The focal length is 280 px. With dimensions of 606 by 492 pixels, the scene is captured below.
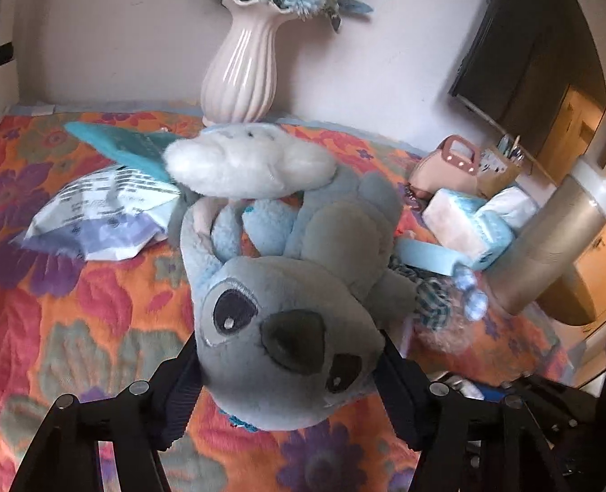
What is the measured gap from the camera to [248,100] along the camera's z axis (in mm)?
286

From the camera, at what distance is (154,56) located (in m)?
0.30

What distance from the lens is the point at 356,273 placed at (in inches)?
4.43

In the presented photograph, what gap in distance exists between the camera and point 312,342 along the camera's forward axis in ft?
0.28

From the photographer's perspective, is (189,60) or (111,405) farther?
(189,60)

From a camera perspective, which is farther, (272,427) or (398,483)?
(398,483)

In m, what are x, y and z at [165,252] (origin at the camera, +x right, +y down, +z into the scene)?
(-0.093, 0.004, 0.172)

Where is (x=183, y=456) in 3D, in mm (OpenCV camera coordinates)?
(-55, 99, 93)

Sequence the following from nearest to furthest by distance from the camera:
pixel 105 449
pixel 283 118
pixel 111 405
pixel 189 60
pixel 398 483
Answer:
1. pixel 111 405
2. pixel 105 449
3. pixel 398 483
4. pixel 189 60
5. pixel 283 118

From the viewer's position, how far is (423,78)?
1.469ft

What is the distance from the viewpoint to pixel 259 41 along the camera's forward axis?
24.6cm

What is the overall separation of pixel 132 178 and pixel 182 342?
0.323 feet

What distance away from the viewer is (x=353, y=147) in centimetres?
40.5

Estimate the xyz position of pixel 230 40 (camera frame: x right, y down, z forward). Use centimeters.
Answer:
(-7.7, -23.6, 24.3)

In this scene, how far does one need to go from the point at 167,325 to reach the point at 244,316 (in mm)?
81

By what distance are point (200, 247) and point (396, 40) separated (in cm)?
50.9

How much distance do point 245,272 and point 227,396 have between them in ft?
0.15

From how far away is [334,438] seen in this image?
0.12 m

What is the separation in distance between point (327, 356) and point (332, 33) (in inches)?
18.55

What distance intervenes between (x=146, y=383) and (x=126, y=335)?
76 mm

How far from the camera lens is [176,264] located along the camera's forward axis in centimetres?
16.9

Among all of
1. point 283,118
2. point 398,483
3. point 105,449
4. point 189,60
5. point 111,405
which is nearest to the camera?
point 111,405

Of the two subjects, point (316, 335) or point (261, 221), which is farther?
point (261, 221)
